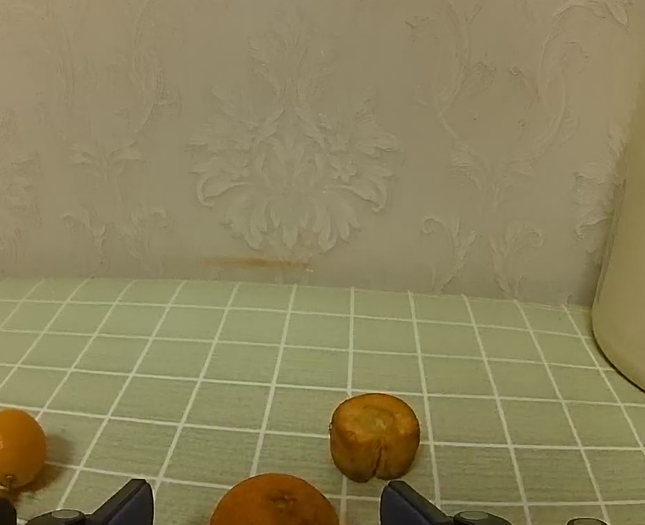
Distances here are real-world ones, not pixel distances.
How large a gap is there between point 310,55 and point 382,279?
166mm

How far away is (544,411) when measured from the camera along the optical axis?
0.242 m

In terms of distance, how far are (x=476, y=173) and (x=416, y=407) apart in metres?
0.175

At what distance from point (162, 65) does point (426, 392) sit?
0.264 metres

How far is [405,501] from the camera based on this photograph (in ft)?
0.359

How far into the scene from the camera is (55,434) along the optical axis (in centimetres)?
21.3

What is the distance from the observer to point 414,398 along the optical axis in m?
0.249

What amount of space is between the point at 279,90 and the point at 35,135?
0.185 meters

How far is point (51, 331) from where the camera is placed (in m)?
0.296

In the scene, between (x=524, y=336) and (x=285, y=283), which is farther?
(x=285, y=283)

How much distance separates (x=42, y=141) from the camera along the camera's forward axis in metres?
0.346

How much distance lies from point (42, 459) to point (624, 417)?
0.288m

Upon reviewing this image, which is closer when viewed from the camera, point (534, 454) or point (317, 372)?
point (534, 454)

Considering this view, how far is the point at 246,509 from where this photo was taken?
0.472ft

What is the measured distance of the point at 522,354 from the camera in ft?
0.948

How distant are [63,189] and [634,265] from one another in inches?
15.33

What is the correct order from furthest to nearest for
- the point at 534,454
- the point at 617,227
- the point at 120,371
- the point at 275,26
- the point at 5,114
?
the point at 5,114 → the point at 275,26 → the point at 617,227 → the point at 120,371 → the point at 534,454

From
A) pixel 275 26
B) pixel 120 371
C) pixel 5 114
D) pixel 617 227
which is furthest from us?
pixel 5 114

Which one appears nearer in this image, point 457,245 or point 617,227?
point 617,227

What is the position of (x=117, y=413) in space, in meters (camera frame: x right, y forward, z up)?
(-0.099, 0.230, -0.071)

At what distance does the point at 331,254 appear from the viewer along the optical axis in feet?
1.225

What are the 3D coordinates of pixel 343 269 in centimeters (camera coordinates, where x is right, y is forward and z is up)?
(1.5, 37.8, -0.5)

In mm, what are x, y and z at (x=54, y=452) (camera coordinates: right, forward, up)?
(-122, 202, -83)
